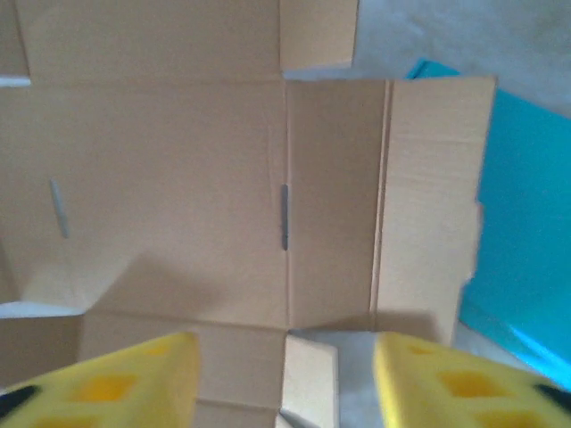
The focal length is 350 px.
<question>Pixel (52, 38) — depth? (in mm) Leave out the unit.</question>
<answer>194</answer>
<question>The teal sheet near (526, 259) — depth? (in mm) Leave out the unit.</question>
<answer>190</answer>
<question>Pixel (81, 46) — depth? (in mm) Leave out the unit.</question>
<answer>193</answer>
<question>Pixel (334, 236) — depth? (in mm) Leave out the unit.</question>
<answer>198</answer>
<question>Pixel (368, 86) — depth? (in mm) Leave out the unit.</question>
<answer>168</answer>
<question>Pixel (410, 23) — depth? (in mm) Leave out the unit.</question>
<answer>289</answer>
